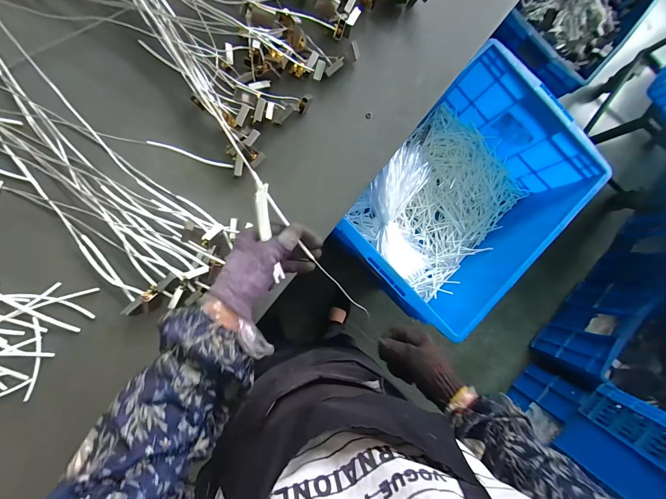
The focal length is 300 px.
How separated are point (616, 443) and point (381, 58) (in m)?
1.092

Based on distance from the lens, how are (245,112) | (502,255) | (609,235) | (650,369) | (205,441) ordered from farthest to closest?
1. (609,235)
2. (650,369)
3. (502,255)
4. (245,112)
5. (205,441)

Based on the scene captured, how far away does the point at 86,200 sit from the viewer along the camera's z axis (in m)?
0.448

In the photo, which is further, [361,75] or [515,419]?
[361,75]

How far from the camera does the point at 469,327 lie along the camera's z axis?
59.4 cm

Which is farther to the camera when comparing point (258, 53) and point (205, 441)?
point (258, 53)

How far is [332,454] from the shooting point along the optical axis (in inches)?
9.38

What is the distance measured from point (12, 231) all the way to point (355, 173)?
0.524 meters

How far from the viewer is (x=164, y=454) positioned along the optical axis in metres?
0.283

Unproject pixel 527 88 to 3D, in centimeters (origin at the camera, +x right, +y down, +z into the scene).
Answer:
(42.9, -35.5, 66.4)

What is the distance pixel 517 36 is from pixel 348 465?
129.3cm

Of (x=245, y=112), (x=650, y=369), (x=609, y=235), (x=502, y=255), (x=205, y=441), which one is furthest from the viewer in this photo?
(x=609, y=235)

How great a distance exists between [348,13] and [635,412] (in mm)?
1122

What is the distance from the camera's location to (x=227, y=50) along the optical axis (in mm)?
452

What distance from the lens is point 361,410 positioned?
293 millimetres

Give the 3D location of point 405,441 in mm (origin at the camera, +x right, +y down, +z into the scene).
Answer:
(59, 155, 243)

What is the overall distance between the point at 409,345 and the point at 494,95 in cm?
64.6

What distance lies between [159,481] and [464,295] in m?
0.630

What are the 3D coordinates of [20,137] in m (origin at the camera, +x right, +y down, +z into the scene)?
(-0.460, -0.165, 0.442)

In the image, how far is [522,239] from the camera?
691mm

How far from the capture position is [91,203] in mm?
448

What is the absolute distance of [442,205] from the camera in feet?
2.693
